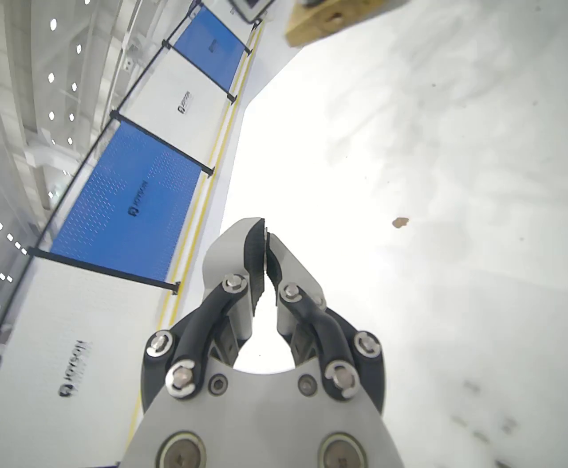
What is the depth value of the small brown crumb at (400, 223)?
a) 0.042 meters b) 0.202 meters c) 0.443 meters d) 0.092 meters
b
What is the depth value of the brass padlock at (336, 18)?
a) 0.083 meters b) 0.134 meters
a
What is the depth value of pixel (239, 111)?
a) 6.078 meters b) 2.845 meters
b
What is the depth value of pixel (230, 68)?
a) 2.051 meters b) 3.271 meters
b
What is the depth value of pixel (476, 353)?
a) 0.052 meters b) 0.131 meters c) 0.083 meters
b
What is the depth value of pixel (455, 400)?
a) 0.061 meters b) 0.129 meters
b
